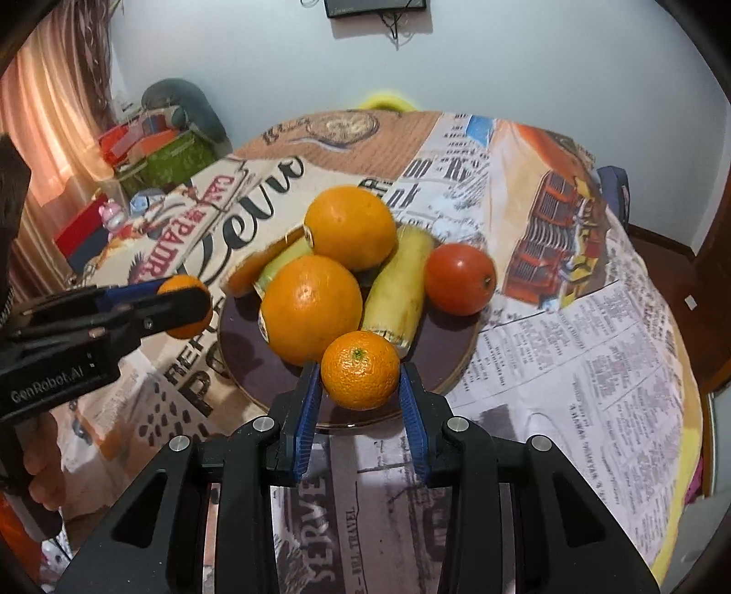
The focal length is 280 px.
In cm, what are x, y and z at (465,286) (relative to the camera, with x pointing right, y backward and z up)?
(6.4, -15.9, 0.9)

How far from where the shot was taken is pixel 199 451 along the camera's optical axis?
0.064 m

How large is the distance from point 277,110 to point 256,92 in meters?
0.161

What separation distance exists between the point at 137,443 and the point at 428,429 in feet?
0.714

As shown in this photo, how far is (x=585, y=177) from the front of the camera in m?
0.299

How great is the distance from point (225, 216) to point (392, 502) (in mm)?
340

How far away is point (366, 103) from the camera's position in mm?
1014

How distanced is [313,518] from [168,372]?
6.53 inches

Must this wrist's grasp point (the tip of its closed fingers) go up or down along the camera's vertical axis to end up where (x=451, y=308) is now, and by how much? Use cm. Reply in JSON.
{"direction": "up", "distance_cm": 3.3}

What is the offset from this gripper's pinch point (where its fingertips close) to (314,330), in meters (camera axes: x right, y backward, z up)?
(-0.023, -0.016, 0.022)

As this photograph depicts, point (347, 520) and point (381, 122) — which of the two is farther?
point (381, 122)

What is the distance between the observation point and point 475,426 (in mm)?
74

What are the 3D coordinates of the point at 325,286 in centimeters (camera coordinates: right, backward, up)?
(-1.7, -15.0, 0.8)

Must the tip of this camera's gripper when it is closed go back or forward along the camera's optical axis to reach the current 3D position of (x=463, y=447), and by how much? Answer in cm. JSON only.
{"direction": "back", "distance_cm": 6.3}

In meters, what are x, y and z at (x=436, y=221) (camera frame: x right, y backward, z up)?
(0.082, -0.276, 0.084)

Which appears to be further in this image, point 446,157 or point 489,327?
point 446,157

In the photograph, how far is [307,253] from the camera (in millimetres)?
206

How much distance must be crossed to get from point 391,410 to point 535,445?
91 millimetres

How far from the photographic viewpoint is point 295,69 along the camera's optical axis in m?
0.937

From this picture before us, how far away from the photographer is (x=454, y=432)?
0.072 metres

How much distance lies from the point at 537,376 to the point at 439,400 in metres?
0.113

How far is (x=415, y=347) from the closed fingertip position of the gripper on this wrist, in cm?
6.7

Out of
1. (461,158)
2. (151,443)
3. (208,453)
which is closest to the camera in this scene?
(208,453)

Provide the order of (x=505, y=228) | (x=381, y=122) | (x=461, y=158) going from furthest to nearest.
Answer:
(x=381, y=122) > (x=461, y=158) > (x=505, y=228)

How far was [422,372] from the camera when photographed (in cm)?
16.5

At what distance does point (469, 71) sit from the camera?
2.580 feet
